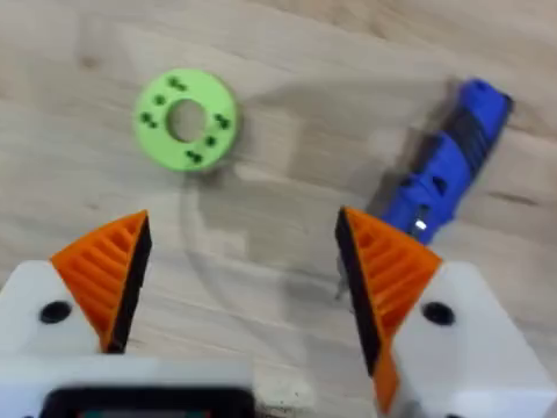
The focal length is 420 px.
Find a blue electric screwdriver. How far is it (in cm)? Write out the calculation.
Position in the image: (420, 210)
Edges: (427, 147), (476, 176)
Span in pixels = √((476 − 427)² + (176 − 147)²) = 57 px
Physical span ≈ 4.6 cm
Distance from the camera = focal length × physical span ÷ span in pixels = 420 × 4.6 ÷ 57 = 33.9 cm
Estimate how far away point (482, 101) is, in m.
0.34
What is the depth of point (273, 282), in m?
0.41
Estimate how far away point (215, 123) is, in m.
0.37
